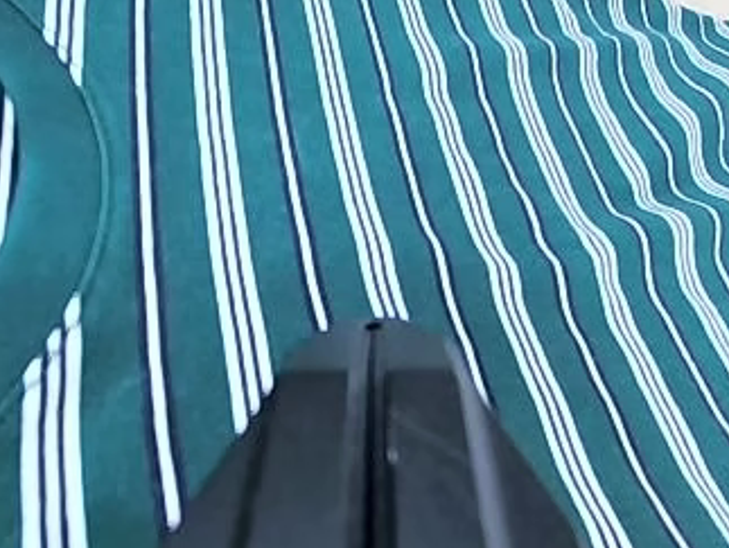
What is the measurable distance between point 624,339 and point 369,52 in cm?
11.7

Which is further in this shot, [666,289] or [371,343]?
[666,289]

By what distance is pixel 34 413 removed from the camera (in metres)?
0.121

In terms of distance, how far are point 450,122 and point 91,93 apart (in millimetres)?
110

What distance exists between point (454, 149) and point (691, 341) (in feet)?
0.296

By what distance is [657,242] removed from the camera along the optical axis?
9.09 inches

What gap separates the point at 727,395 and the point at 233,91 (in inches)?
6.47

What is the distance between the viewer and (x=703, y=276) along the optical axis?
0.232 m

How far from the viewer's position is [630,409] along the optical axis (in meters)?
0.184

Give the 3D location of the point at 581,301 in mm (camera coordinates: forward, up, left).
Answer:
(200, -8, -61)

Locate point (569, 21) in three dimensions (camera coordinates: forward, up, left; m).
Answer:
(0.289, 0.103, -0.083)

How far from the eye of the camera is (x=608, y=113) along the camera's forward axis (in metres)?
0.262

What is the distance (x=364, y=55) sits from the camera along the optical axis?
8.68 inches

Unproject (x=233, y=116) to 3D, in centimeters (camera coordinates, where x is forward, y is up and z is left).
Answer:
(18.1, 4.2, 3.5)

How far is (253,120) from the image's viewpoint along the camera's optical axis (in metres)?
0.183

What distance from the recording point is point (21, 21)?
6.53 inches

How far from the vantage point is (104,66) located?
171mm

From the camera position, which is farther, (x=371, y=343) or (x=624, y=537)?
(x=624, y=537)

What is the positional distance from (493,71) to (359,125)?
71 mm

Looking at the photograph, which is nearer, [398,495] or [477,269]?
[398,495]

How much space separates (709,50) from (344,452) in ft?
1.063

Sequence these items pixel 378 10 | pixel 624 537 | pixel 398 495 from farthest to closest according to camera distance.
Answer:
1. pixel 378 10
2. pixel 624 537
3. pixel 398 495

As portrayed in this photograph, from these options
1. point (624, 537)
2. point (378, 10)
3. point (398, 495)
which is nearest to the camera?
point (398, 495)
